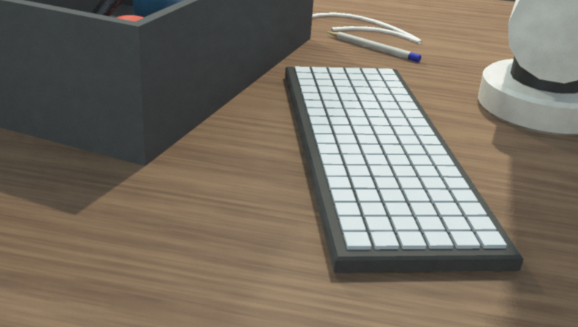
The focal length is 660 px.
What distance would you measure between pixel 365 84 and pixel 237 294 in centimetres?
34.8

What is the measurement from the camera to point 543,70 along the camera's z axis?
25.20 inches

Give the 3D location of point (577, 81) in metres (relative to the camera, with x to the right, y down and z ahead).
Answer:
(0.289, -0.082, 0.657)

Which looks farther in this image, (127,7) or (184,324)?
(127,7)

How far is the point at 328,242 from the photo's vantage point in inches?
18.05

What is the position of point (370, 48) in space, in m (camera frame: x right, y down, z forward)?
(0.107, -0.150, 0.855)

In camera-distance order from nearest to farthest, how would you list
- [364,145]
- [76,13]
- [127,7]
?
1. [76,13]
2. [364,145]
3. [127,7]

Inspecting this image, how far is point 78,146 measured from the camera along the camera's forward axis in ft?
1.87

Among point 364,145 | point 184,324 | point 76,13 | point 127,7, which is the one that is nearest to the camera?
point 184,324

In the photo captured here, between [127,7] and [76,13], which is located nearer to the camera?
[76,13]

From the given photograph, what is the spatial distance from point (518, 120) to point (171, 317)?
425mm

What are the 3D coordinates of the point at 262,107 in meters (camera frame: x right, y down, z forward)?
(-0.027, -0.057, 0.672)

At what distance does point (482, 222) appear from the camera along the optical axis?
0.47m

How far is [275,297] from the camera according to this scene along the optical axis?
16.32 inches

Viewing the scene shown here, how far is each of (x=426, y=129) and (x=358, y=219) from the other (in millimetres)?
176

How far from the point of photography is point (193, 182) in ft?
1.75

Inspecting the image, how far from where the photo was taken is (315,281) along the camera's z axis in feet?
1.41

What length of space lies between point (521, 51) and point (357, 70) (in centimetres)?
17.7

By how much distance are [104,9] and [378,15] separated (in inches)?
19.27

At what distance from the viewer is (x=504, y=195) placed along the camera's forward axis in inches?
21.42

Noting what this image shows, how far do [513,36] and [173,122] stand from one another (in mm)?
336

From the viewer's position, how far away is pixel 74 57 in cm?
52.9
